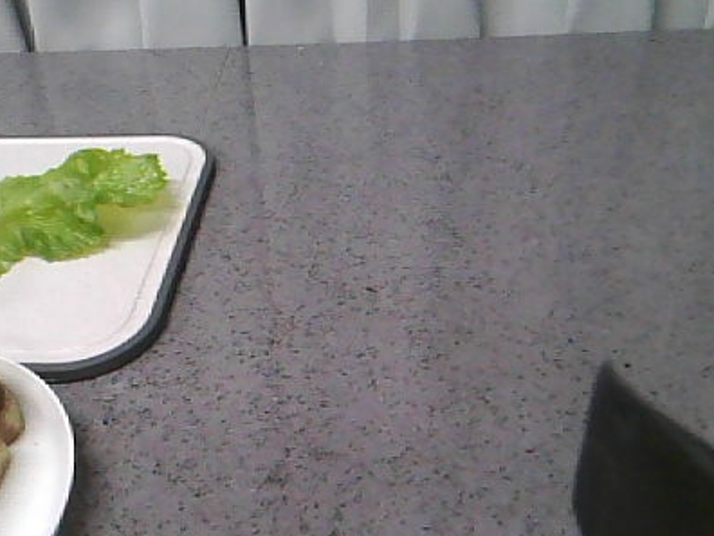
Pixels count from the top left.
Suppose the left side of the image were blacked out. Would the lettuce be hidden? yes
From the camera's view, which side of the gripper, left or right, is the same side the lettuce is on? left
